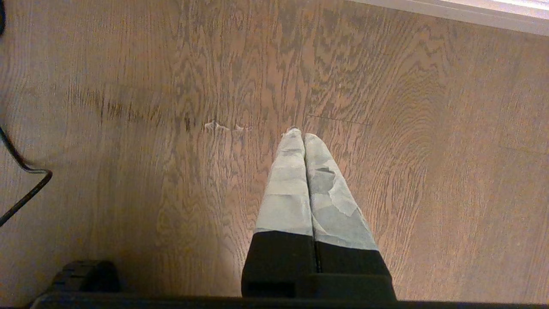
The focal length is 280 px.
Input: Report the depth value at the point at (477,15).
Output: 51.1 centimetres
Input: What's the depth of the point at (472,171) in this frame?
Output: 57.7 centimetres
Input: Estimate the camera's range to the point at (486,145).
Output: 57.0 centimetres
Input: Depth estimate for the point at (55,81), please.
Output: 53.1 centimetres
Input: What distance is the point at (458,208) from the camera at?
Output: 58.7 centimetres
